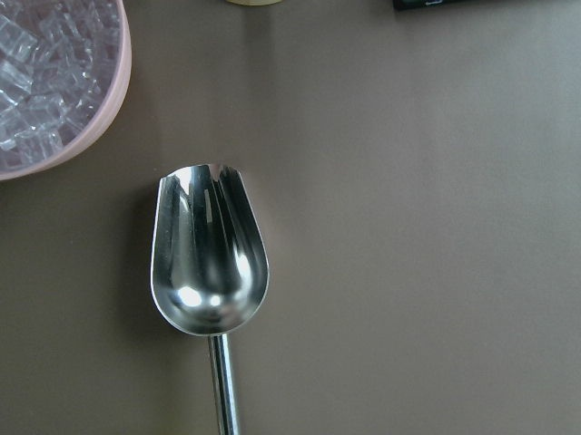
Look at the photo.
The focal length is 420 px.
Input: Does the spot at pixel [15, 17] lie farther from the camera than the spot at pixel [518, 228]? Reply YES or NO.
Output: NO
Input: What is the depth value of the spot at pixel [238, 238]? Roughly is fine.
Output: about 14in
Input: Find the distance between the spot at pixel [568, 197] and the camera. Roughly is fine.
Output: about 16in
Input: Distance of the spot at pixel [242, 66] from the lens? Roughly is fine.
Output: about 15in
Input: Less than 20in between the lens and the spot at pixel [457, 48]? Reply YES or NO.
Output: YES
Input: Find the distance between the spot at pixel [457, 48] and the spot at pixel [15, 17]. Roughly is fine.
Output: about 15in
Input: how far is the spot at pixel [46, 203] from the spot at pixel [568, 197] in real life
Roughly is fine.
Output: about 19in
